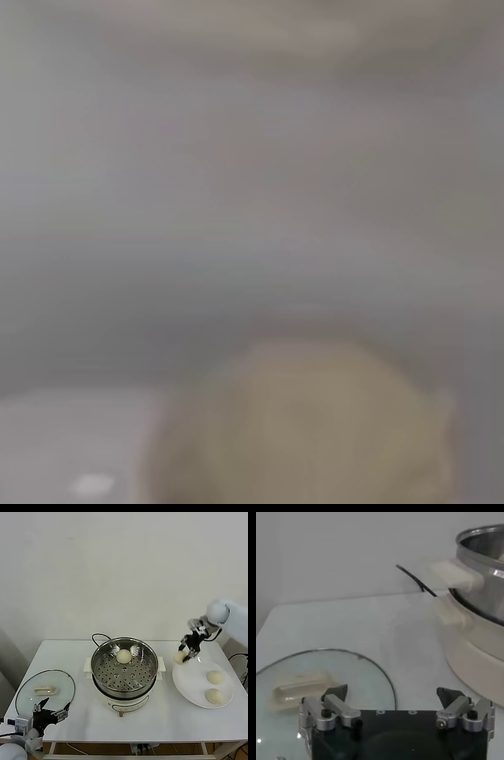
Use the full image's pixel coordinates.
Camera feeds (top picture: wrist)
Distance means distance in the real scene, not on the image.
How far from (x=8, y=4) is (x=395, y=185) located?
0.153m

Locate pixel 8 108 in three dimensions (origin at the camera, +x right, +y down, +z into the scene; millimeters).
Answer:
(-85, -50, 387)

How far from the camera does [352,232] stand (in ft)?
1.308

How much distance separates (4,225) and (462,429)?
0.578 feet

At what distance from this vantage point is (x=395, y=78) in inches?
16.20

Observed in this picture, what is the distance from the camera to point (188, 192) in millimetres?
392

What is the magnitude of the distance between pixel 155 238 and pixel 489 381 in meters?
0.131

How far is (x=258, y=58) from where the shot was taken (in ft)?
1.327

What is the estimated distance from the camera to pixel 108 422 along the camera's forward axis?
362 mm

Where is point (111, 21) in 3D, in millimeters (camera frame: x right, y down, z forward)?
(-50, -82, 398)

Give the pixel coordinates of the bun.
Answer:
(302,465)

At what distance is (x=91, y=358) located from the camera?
1.234ft

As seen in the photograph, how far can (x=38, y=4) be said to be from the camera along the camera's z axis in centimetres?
39.5

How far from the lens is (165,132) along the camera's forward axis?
0.395 metres
